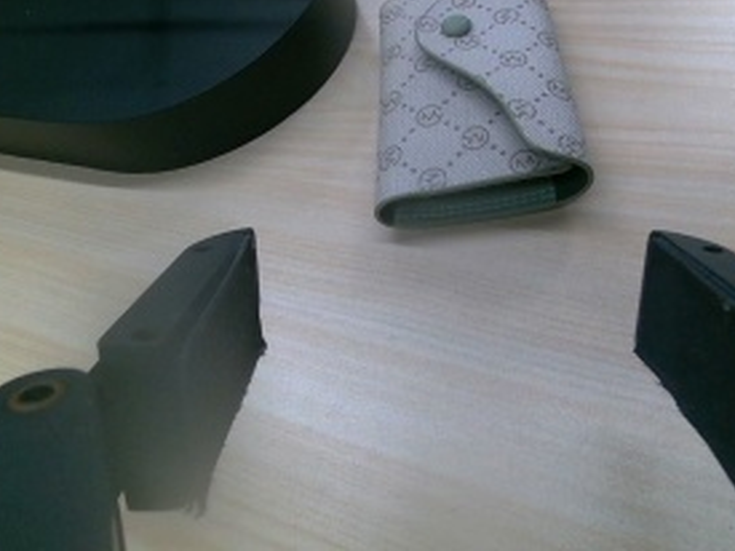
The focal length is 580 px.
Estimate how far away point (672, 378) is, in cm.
9.0
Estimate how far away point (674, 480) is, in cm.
13.0
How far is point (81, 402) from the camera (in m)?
0.06
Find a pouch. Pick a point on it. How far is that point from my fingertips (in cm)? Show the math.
Where the fingertips would meet: pixel (443, 263), depth ≈ 11.2 cm
Pouch: pixel (474, 92), depth ≈ 18.4 cm
Ahead = object depth - fingertip depth = 18.4 - 11.2 = 7.2 cm
Right of the fingertips ≈ 1.5 cm
Down from the fingertips ≈ -5.0 cm
Straight-line distance = sqrt(ahead^2 + right^2 + down^2) = sqrt(7.2^2 + 1.5^2 + (-5.0)^2) = 8.9 cm
